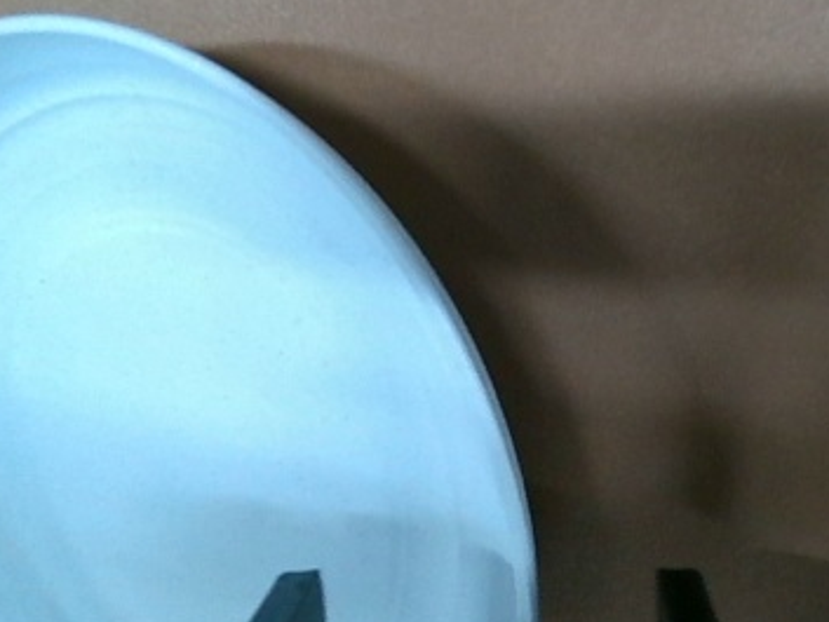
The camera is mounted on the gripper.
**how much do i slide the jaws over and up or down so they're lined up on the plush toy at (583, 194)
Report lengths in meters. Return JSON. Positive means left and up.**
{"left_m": null, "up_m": null}

**Is the tape measure at (184, 505) located at the right of the gripper, in this picture? Return JSON.**
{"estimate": null}

**How far ahead of your fingertips is the blue plate at (146, 416), counting only the way the gripper faces in meters? Return JSON.**
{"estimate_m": 0.044}

